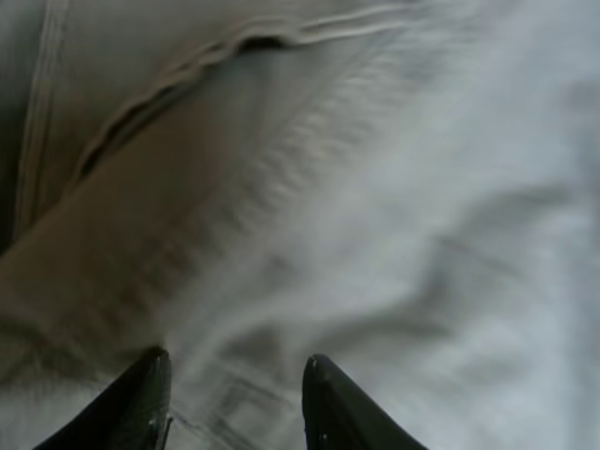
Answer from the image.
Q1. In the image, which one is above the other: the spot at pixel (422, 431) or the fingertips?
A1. the fingertips

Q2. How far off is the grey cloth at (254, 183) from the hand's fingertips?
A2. 6.8 cm

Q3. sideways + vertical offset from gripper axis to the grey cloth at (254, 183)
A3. right 0.6 cm and up 2.3 cm

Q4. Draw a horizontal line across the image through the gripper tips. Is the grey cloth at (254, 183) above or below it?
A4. above

